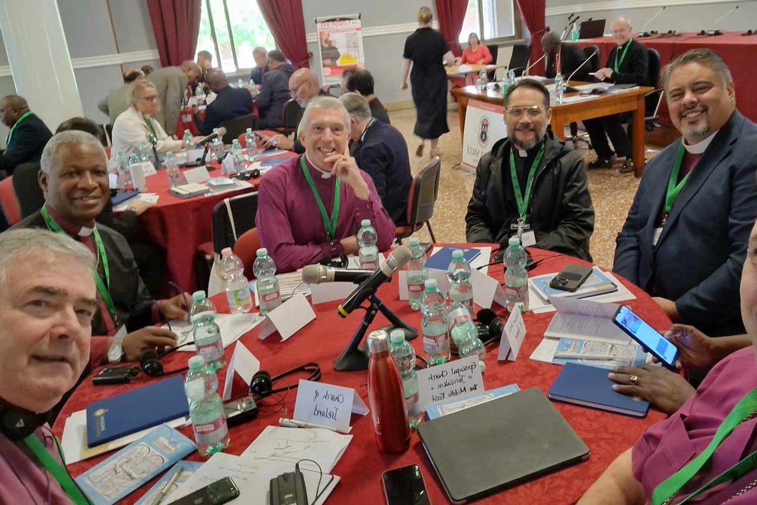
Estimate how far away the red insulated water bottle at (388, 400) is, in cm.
119.7
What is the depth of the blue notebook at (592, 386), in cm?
135.5
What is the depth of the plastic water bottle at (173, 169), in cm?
390.8
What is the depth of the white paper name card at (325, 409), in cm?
134.7
